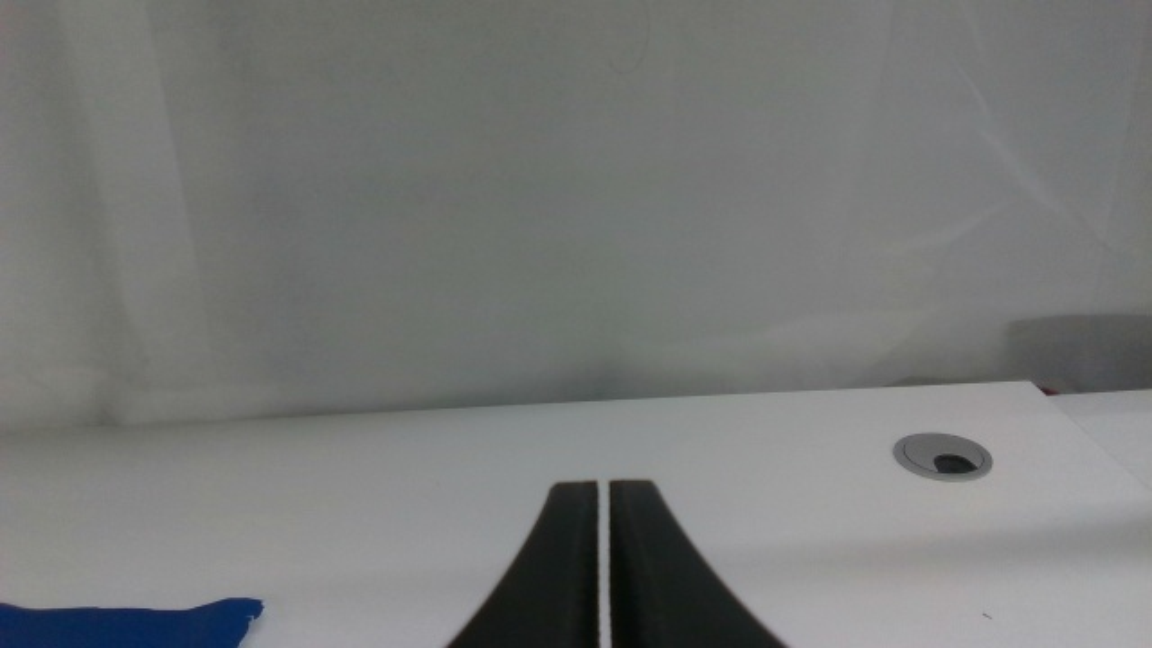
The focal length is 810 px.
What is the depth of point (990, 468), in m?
0.491
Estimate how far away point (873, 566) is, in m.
0.408
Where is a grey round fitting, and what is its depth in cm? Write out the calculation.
Location: (945, 458)
Endpoints: (895, 456), (990, 456)
Size in the image = 990 - 895 = 95 px
Physical size: about 5.7 cm
Depth = focal length * physical size / size in the image = 810 * 5.7 / 95 = 48.6 cm
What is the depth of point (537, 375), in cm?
61.0
